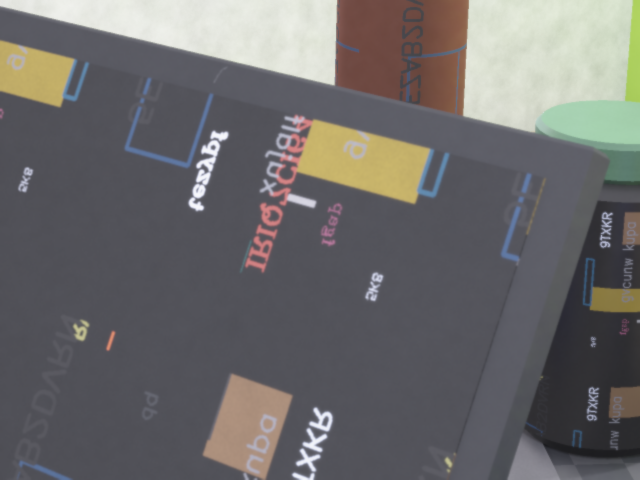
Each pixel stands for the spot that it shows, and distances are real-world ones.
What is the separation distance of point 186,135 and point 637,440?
0.315 m

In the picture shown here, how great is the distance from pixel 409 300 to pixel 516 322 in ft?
0.088

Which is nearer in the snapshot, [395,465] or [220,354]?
[395,465]

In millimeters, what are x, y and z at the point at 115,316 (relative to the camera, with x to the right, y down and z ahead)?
(-49, 18, 484)

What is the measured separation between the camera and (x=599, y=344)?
72.9 cm

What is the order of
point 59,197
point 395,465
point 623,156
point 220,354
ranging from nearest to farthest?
point 395,465 → point 220,354 → point 59,197 → point 623,156

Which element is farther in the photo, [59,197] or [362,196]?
[59,197]

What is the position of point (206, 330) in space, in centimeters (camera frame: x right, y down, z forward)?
(-2.6, 2.1, 46.8)

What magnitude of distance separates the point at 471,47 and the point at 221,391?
3.515 m

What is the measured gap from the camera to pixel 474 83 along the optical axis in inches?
156.31

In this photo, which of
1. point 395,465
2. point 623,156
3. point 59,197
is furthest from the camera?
point 623,156

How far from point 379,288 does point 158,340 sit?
0.061 m

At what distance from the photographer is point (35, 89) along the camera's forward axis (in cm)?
51.5

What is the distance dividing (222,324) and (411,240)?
0.052 metres

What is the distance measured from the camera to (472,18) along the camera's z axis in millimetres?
3919

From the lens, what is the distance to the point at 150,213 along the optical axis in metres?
0.485

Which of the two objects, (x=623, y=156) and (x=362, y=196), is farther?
(x=623, y=156)

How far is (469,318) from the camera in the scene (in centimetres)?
43.0

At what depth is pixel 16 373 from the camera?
49.7 centimetres

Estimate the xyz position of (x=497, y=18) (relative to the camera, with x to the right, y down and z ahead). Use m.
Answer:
(0.346, -0.431, 3.954)

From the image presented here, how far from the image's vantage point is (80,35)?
0.511 meters

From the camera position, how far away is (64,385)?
48.8cm
